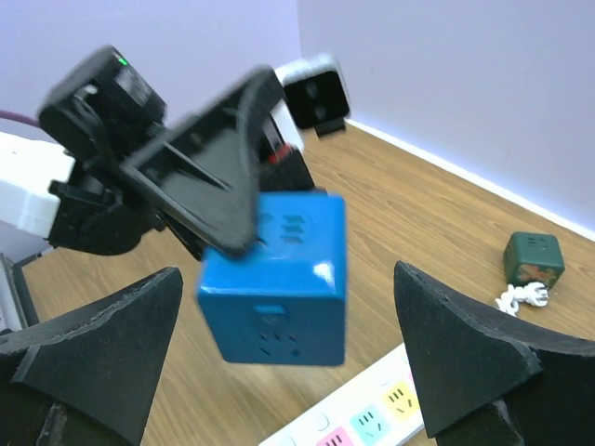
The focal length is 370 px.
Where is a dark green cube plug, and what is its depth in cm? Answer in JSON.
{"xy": [534, 259], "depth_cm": 46.5}
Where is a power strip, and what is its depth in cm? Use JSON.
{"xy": [373, 411], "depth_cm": 39.1}
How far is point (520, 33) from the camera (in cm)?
49.8
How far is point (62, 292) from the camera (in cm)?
59.3
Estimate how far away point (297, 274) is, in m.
0.139
